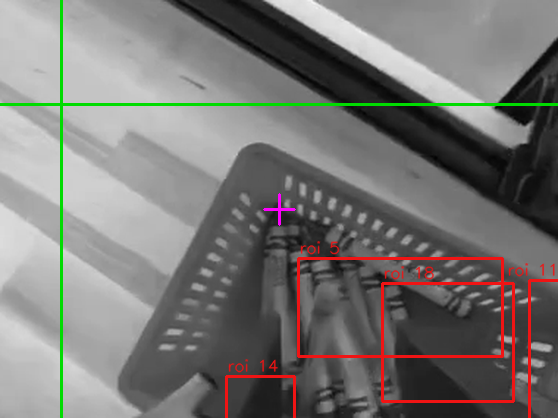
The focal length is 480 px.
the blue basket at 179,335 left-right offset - Left by 64 millimeters
